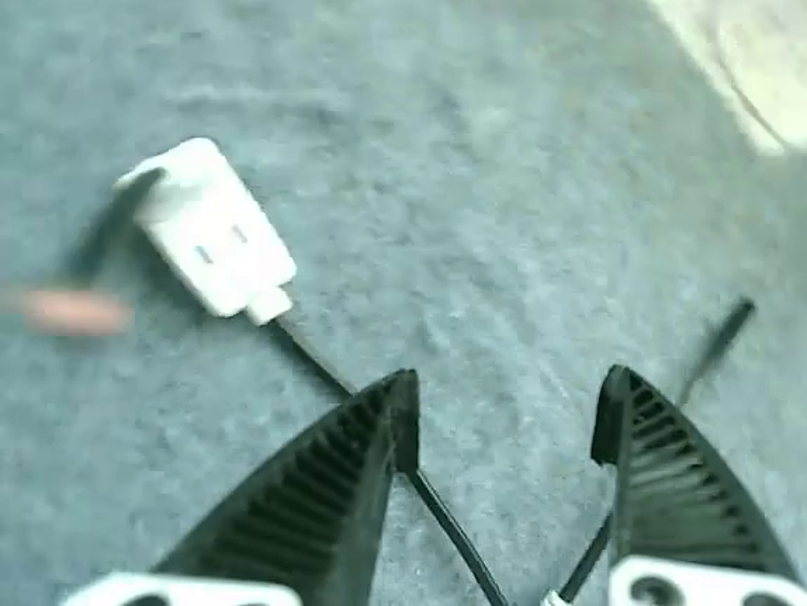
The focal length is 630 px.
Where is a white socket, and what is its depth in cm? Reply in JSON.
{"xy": [211, 229], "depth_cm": 18.7}
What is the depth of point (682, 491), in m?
0.092
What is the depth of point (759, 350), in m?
0.244
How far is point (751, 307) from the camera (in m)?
0.244
